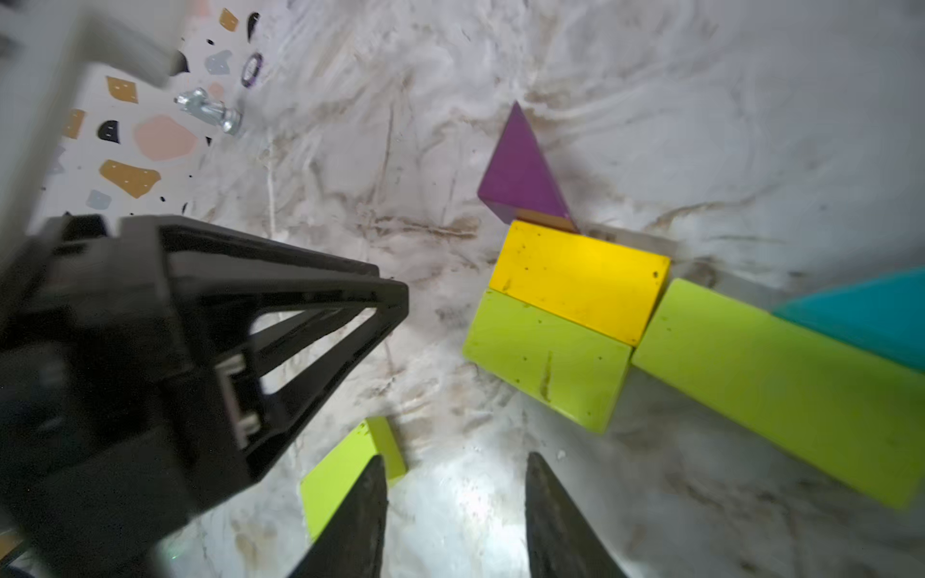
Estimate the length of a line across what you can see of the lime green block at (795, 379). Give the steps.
Actual size ≈ 2.8 cm
Endpoints: (767, 437), (819, 334)
Size in pixels = sqrt((819 - 767)^2 + (437 - 334)^2) = 115 px
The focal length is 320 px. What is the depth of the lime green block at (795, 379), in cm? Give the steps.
Distance = focal length * actual size / size in pixels = 320 * 2.8 / 115 = 7.8 cm
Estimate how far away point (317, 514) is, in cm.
16.6
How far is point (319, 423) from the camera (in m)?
0.200
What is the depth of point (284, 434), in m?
0.105
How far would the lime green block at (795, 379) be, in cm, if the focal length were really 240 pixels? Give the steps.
Distance = focal length * actual size / size in pixels = 240 * 2.8 / 115 = 5.8 cm
